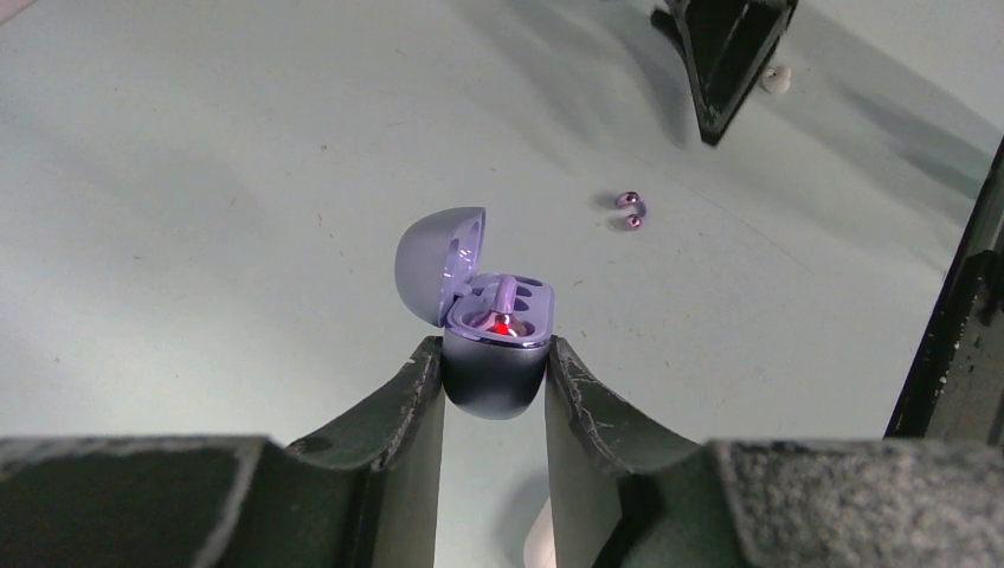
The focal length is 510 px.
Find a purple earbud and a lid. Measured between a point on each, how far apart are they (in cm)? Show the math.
Purple earbud: at (629, 200), depth: about 38.7 cm
Lid: at (441, 241), depth: about 12.4 cm
Gap in the image plane: about 12.2 cm
Depth gap = 38.7 - 12.4 = 26.3 cm
Total distance = sqrt(gap in the image plane^2 + depth gap^2) = sqrt(12.2^2 + 26.3^2) = 29.0 cm
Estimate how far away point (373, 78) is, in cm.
40.0
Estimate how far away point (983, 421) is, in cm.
37.1
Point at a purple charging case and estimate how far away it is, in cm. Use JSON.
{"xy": [493, 378], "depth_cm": 10.9}
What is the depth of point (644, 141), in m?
0.41
